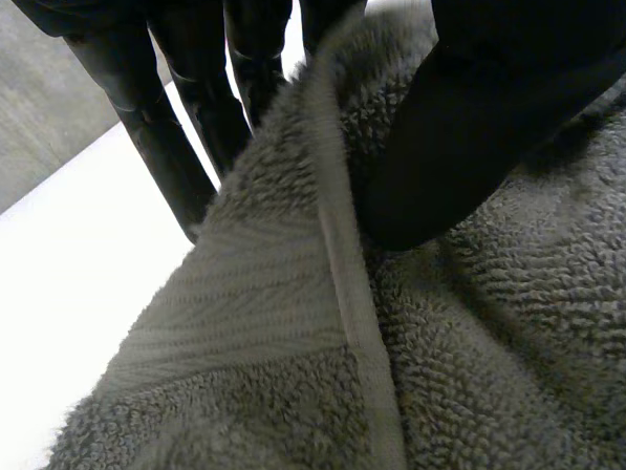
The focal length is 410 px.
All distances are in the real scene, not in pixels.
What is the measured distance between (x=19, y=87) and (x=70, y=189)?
137mm

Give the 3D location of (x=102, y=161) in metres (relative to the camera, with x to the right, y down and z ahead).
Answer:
(-0.228, -0.080, 0.449)

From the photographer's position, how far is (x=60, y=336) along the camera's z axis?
264 mm

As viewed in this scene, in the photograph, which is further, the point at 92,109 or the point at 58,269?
the point at 92,109

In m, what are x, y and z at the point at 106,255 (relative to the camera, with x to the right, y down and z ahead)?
(-0.158, 0.016, 0.315)

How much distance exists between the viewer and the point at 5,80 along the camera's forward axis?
1.455 ft

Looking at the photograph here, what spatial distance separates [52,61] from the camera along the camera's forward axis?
1.545 ft

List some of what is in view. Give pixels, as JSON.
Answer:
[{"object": "flat woven hem", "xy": [349, 301]}, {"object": "towel", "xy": [299, 332]}]

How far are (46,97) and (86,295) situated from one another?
30.8 cm

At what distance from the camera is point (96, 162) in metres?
0.45

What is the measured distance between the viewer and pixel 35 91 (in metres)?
0.46

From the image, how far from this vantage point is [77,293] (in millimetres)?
291

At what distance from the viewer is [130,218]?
0.34 meters

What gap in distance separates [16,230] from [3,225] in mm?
38

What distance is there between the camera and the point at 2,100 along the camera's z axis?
44.4cm

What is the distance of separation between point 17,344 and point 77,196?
17.7 cm
